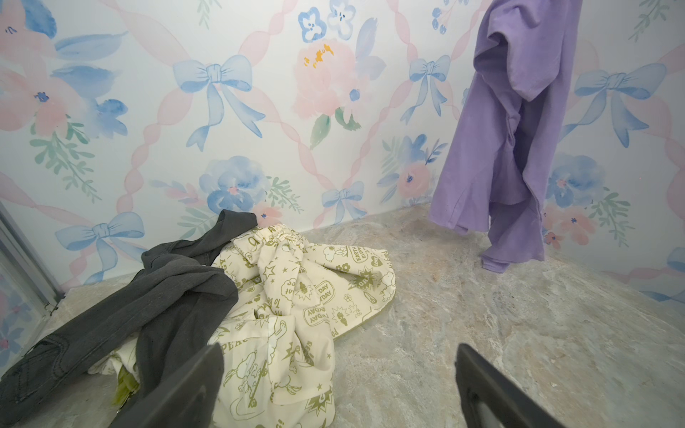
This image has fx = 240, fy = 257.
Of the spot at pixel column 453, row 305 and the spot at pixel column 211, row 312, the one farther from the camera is the spot at pixel column 453, row 305.
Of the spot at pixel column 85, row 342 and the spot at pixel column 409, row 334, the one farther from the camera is the spot at pixel column 409, row 334.
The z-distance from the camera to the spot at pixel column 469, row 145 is 48 cm.
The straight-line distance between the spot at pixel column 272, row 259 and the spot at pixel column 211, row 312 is 13 cm.
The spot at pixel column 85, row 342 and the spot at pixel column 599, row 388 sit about 70 cm from each other.
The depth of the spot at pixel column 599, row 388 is 35 cm.
